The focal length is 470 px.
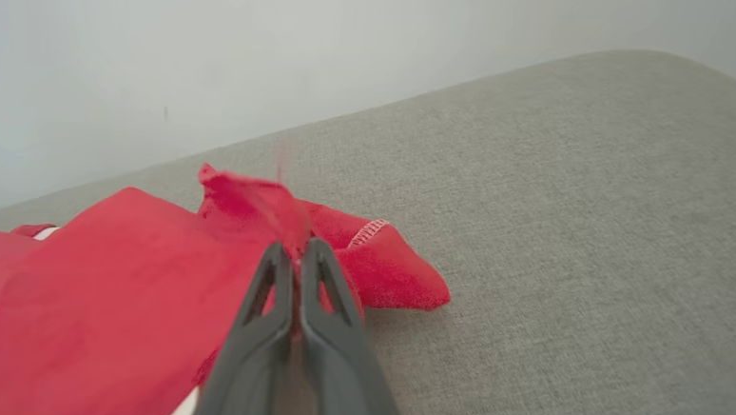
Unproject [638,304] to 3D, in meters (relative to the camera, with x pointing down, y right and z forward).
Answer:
(0.040, 0.110, 0.200)

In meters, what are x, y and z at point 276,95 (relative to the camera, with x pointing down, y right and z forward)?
(-0.134, -0.111, 0.560)

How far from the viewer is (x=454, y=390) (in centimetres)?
18.0

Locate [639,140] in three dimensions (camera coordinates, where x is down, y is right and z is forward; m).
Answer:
(-0.039, 0.161, 0.298)

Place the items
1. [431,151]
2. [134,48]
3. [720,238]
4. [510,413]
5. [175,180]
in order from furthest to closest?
1. [134,48]
2. [175,180]
3. [431,151]
4. [720,238]
5. [510,413]

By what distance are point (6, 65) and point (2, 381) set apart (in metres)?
0.499

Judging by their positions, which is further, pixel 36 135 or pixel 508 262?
pixel 36 135

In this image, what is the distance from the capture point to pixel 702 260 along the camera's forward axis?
214 mm

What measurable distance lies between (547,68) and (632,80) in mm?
74

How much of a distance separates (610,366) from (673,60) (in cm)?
32.9

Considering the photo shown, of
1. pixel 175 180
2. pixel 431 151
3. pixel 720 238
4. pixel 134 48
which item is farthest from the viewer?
pixel 134 48

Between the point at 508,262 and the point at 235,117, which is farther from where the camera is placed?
the point at 235,117

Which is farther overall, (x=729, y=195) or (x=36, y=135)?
(x=36, y=135)

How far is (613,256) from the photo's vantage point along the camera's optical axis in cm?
22.3

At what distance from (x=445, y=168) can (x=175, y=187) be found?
0.210 m

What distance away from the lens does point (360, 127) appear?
390 mm

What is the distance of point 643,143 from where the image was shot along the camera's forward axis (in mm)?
296

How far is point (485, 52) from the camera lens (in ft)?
1.858

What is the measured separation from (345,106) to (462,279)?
0.392 meters

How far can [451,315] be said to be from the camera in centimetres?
20.7

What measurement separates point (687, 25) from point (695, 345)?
0.532m

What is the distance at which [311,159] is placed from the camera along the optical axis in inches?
13.91

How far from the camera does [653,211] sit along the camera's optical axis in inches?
9.60
